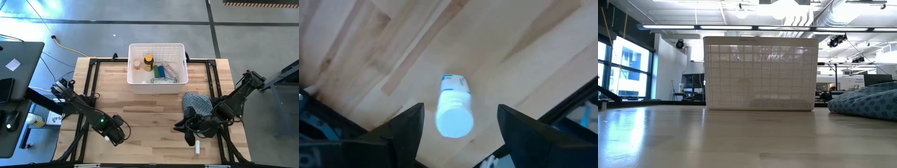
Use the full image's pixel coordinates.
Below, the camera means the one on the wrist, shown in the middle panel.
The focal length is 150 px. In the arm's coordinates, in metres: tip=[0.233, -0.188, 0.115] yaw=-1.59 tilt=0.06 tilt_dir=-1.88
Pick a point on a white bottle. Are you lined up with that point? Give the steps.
White bottle: pixel (454, 106)
Where the gripper would land: (452, 69)
Error right in the picture ≈ -0.003 m
Error up in the picture ≈ -0.019 m
Picture right, in the arm's axes = (cos(yaw), sin(yaw)) = (cos(-1.59), sin(-1.59)) = (-0.019, -1.000)
Picture up, in the arm's axes = (-sin(yaw), cos(yaw)) = (1.000, -0.019)
Move = error right · picture right + error up · picture up = -0.003 · (-0.019, -1.000) + (-0.019) · (1.000, -0.019) = (-0.019, 0.003) m
Goal = tip + move = (0.233, -0.188) + (-0.019, 0.003) = (0.214, -0.185) m
Length of the move = √((-0.019)² + 0.003²) = 0.019 m
Lined up (within 0.02 m)? 0.019 < 0.02, so yes
